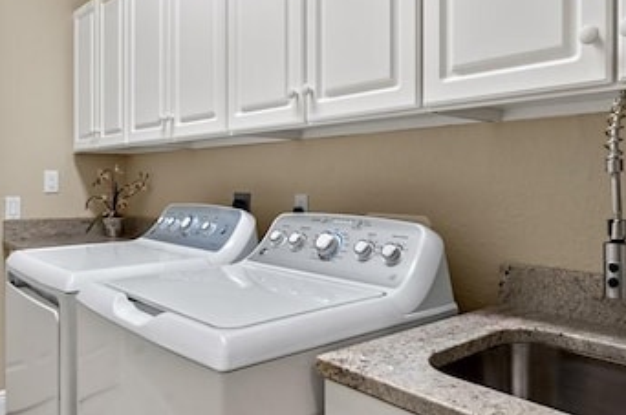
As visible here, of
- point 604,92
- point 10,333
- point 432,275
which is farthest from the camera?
point 10,333

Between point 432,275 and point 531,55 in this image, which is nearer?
point 531,55

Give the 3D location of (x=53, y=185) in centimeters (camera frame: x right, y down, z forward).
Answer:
(-136, -12, 287)

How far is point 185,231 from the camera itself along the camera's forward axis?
2.04 m

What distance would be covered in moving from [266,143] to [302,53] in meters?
0.66

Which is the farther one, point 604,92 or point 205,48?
point 205,48

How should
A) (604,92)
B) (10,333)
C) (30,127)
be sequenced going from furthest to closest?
1. (30,127)
2. (10,333)
3. (604,92)

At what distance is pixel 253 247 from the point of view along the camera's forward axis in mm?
1862

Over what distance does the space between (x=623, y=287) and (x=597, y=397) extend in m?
0.29

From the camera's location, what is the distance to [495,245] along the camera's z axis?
1.45 m

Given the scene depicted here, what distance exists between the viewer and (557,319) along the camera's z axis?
1286 millimetres

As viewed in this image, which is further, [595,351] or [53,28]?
[53,28]

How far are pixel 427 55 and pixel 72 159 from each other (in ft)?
7.54

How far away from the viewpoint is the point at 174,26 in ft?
6.57

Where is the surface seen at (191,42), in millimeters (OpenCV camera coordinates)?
(-427, -576, 1921)

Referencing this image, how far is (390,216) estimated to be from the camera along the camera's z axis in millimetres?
1602

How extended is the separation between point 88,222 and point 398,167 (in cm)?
197

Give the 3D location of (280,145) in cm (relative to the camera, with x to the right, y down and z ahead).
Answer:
(-12, -23, 208)

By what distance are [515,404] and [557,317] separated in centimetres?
55

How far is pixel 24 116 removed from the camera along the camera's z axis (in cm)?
276

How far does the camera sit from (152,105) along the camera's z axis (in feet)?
7.04

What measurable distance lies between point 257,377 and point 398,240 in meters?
0.54

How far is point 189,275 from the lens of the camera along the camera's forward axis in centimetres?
150
